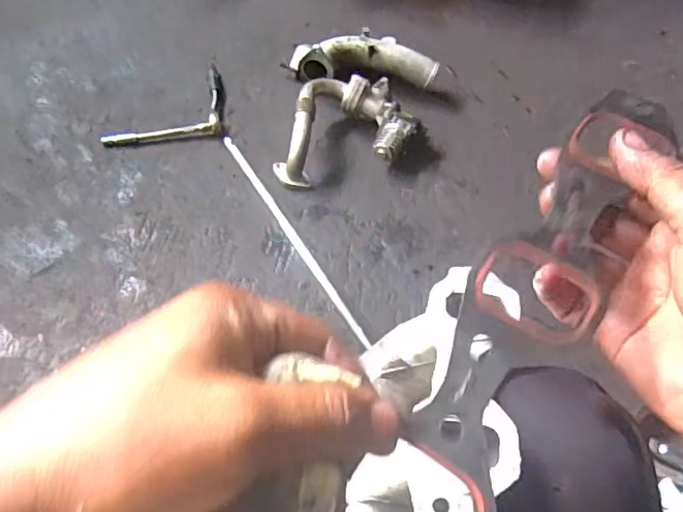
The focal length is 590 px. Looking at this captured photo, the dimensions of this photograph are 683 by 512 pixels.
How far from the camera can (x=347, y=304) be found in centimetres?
93.7

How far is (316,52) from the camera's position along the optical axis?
1.13m

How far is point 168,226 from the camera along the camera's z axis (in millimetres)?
1002

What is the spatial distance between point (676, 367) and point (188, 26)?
1.35 m

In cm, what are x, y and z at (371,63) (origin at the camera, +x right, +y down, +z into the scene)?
(6.0, -39.0, 117.4)

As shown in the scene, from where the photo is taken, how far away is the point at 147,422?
7.18 inches

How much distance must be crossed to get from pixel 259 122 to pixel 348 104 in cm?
18.1

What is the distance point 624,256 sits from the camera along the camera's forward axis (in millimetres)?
323

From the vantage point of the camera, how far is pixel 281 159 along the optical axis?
1.09m

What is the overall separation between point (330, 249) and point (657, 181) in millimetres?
736

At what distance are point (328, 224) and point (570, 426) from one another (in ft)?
2.30

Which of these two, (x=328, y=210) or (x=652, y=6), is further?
(x=652, y=6)

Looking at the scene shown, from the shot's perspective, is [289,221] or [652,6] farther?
[652,6]

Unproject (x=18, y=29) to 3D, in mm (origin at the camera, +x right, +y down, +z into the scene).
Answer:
(-718, -502, 1253)

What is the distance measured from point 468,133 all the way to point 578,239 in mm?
915

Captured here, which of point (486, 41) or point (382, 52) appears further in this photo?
point (486, 41)

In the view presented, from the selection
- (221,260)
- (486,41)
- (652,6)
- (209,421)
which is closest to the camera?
(209,421)

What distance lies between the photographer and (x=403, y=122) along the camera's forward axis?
108.3 cm

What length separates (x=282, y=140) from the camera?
1.12m

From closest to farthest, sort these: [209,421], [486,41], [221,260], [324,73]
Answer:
[209,421]
[221,260]
[324,73]
[486,41]

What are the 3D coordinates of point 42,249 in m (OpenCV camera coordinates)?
(-0.486, -0.011, 0.939)

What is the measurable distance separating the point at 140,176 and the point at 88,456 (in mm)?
948

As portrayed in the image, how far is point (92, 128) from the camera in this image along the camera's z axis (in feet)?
3.62
